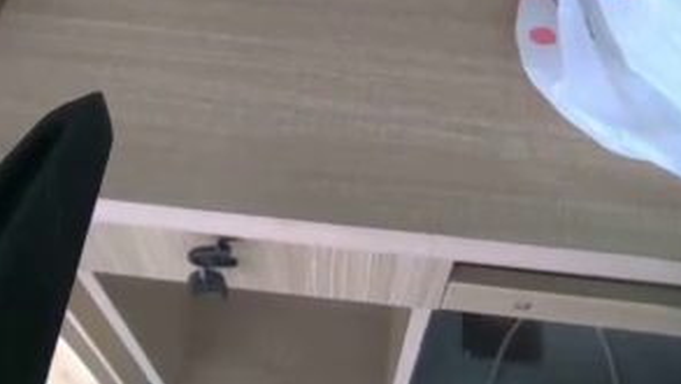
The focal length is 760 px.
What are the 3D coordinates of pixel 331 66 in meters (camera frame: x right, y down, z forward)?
(-0.005, -0.079, 0.487)

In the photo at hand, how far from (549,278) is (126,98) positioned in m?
0.30

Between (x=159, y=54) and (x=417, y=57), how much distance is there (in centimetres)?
16.5

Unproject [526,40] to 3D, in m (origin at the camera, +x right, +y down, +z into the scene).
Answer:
(0.113, -0.091, 0.464)

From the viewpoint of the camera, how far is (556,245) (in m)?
0.43

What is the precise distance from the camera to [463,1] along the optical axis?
521 millimetres

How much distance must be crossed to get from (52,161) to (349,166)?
346mm

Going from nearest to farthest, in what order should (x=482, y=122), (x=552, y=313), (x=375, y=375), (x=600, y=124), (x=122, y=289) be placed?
(x=600, y=124) → (x=482, y=122) → (x=552, y=313) → (x=122, y=289) → (x=375, y=375)

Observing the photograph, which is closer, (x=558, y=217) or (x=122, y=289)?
(x=558, y=217)

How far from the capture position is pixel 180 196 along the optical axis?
1.424 feet

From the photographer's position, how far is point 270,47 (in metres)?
0.49

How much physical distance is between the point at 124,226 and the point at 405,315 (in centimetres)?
29.4

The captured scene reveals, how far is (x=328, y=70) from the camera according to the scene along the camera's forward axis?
486 millimetres

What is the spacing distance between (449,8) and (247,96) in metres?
0.15

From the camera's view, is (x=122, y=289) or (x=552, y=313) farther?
(x=122, y=289)

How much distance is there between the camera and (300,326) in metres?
1.01

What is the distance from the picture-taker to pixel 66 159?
11.1 cm

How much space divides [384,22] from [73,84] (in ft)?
0.67

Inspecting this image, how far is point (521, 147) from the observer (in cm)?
46.2

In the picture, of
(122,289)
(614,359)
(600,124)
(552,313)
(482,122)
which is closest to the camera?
(600,124)

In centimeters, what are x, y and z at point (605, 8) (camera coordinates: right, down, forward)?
(15.0, -10.4, 43.2)

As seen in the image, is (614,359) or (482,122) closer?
(482,122)

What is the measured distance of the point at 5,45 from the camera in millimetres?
484
